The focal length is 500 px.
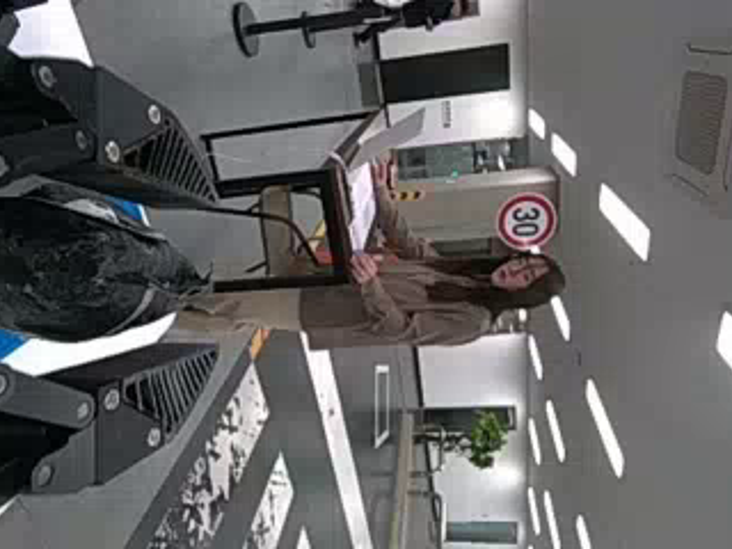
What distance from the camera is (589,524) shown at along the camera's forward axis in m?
6.413

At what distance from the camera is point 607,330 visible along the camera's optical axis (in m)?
5.307

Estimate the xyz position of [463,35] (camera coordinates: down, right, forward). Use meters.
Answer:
(-3.857, 1.569, 7.912)

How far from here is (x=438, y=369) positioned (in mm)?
10449

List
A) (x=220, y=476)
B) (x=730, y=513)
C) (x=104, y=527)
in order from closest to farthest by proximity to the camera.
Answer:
1. (x=104, y=527)
2. (x=220, y=476)
3. (x=730, y=513)

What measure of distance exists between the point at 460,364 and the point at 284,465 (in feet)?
24.592

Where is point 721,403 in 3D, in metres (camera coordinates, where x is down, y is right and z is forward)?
(0.796, 2.189, 2.979)

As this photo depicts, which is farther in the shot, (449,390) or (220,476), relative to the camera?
(449,390)

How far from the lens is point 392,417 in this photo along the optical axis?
7839 millimetres

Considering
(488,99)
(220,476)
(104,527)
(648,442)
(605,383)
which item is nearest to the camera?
(104,527)

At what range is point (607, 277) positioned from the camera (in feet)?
17.153

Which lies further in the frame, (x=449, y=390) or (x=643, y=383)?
(x=449, y=390)

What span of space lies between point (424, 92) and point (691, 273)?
582.9 centimetres

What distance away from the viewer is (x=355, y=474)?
17.148ft

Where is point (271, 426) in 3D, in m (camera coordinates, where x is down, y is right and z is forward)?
(0.969, -0.602, 3.178)

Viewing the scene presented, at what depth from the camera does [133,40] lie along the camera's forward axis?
2.306 metres

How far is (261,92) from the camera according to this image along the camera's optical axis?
3769mm

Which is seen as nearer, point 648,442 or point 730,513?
point 730,513

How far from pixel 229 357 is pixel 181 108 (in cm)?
136.4

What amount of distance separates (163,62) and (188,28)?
1.317 ft

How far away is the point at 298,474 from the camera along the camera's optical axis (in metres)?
3.579

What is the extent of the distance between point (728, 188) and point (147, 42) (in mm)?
3241

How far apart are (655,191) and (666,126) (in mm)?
517
